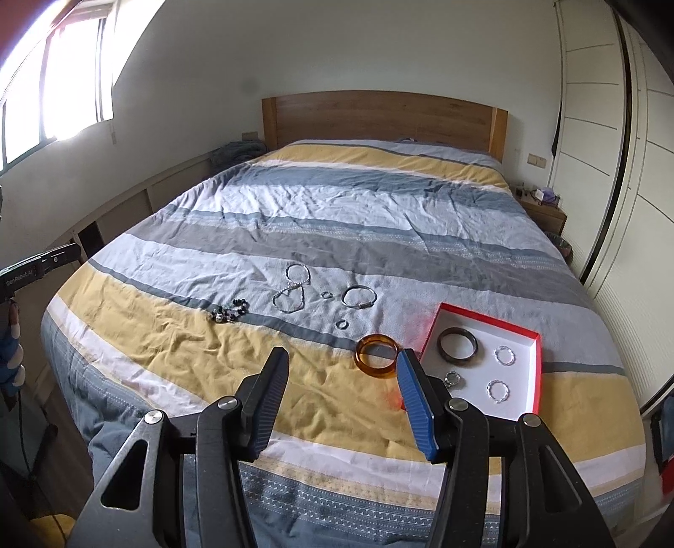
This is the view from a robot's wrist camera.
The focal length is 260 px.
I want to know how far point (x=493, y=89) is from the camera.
about 1.20m
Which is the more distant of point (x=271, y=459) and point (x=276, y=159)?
point (x=276, y=159)
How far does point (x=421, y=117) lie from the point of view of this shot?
about 1.47m
